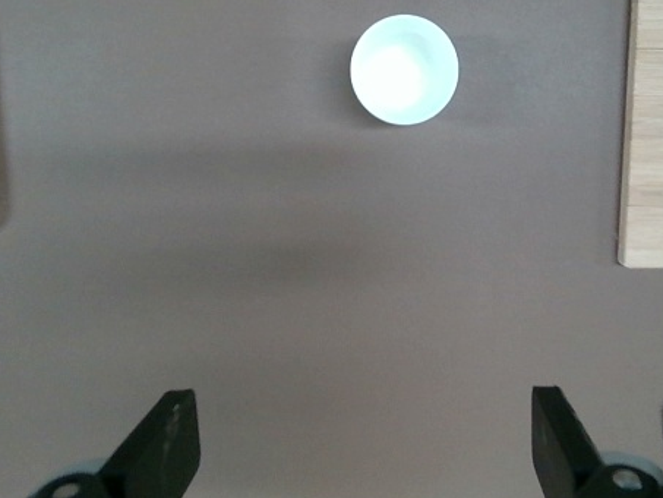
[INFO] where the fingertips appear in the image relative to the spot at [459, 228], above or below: below
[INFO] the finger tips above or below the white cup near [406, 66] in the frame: below
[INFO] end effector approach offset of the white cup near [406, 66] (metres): 0.318
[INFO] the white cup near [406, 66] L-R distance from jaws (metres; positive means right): 0.018
